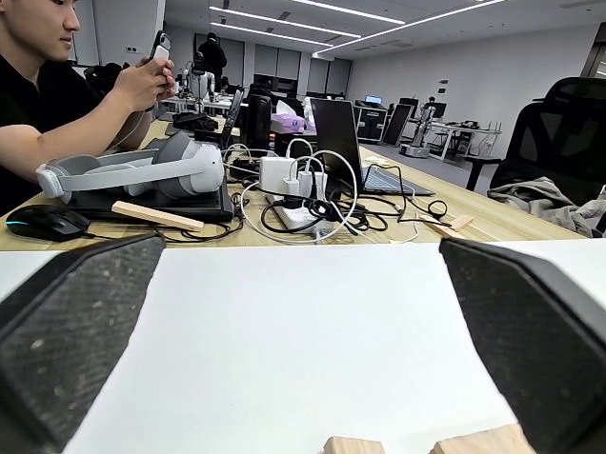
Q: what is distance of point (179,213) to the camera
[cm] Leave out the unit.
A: 50.1
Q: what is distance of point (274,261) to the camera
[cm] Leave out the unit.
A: 41.8
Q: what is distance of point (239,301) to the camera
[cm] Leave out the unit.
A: 32.9
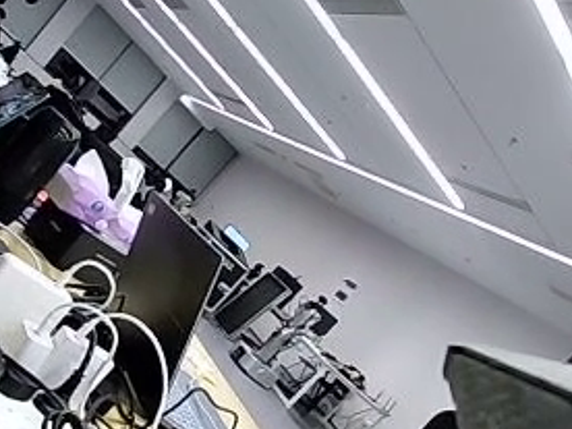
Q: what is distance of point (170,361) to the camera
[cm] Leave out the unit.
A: 80.0
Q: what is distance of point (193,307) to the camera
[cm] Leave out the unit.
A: 81.3
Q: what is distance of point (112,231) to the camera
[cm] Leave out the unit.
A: 120.7
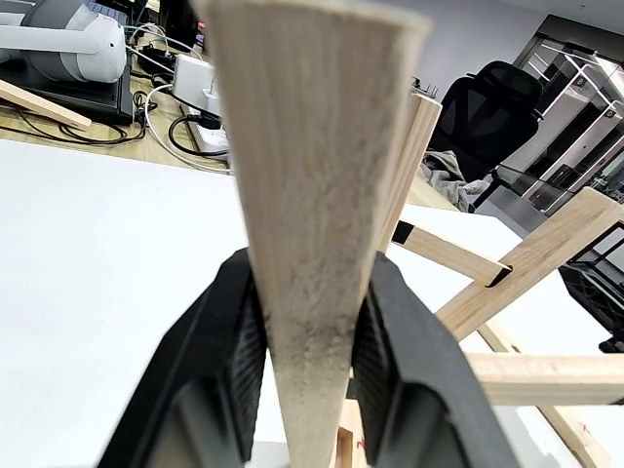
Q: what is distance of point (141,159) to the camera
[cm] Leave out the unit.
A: 42.5
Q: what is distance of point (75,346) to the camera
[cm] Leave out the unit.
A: 21.1
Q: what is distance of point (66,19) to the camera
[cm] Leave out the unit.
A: 37.9
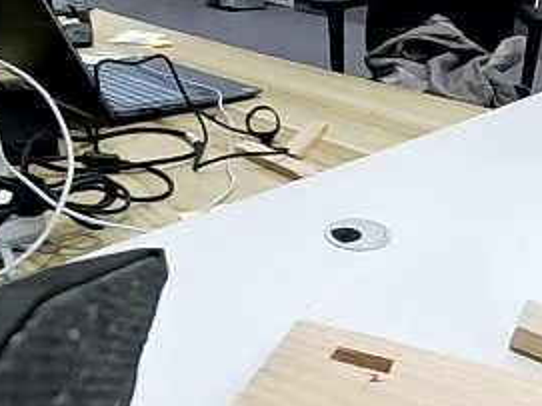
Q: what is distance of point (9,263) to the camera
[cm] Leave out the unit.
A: 49.0
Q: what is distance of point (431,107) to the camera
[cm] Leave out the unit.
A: 92.7
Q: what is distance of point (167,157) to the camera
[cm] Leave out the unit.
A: 73.5
